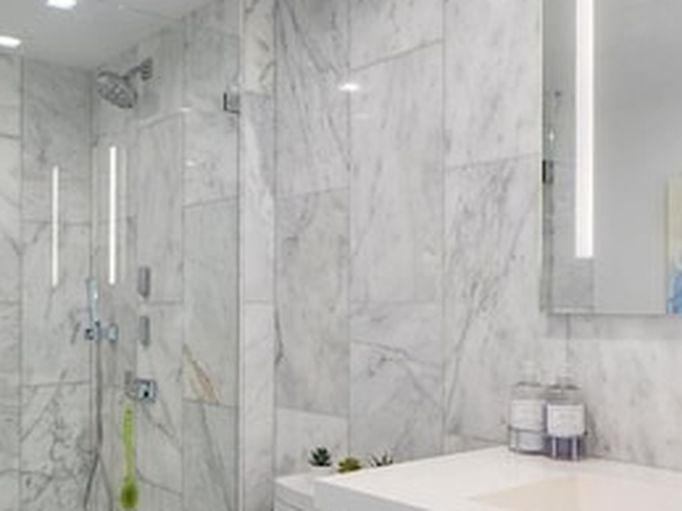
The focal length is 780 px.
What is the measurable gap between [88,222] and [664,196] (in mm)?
1786

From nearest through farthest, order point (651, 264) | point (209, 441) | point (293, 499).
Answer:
1. point (651, 264)
2. point (293, 499)
3. point (209, 441)

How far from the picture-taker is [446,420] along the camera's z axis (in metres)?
2.02

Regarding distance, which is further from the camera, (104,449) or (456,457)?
(104,449)

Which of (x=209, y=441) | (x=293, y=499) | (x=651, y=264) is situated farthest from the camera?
(x=209, y=441)

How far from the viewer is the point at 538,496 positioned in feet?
4.87

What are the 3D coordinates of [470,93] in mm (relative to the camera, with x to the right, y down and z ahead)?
(308, -397, 2011)

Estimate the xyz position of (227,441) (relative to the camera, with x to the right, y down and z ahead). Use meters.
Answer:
(-0.37, 0.60, 2.48)

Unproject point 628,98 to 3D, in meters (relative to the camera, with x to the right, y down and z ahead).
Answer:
(0.58, -0.32, 1.72)

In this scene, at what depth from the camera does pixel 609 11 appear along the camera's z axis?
1.75 m

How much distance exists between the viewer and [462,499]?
4.29ft

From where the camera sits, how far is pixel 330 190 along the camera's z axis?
239 centimetres

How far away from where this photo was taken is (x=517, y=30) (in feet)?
6.27

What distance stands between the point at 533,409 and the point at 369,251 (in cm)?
71

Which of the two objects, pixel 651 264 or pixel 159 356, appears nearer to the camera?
pixel 651 264

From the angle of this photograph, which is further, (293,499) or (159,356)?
(159,356)

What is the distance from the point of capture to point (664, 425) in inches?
64.0

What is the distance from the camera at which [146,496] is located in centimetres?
260

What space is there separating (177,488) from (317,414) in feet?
1.93

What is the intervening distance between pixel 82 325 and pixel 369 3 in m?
1.40

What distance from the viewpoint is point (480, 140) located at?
77.9 inches

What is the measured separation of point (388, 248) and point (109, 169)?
3.46ft

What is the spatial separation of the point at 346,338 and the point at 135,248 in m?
0.81
